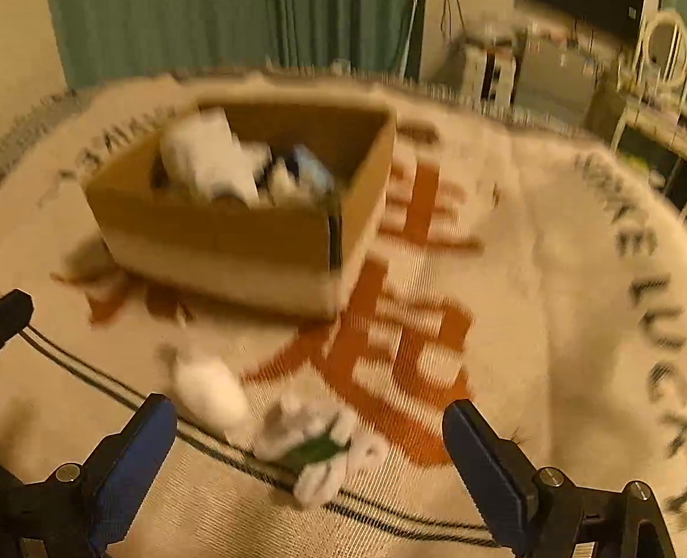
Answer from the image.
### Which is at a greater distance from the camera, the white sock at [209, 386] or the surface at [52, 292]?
surface at [52, 292]

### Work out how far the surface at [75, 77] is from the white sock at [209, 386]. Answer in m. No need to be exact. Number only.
1.22

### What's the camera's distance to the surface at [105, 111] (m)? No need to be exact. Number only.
0.53

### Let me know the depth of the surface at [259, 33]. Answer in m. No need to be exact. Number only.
1.74

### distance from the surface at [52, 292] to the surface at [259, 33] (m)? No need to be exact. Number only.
2.10

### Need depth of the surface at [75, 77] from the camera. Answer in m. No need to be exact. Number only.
0.79

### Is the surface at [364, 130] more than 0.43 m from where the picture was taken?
no

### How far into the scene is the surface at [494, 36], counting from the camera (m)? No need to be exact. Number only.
1.35

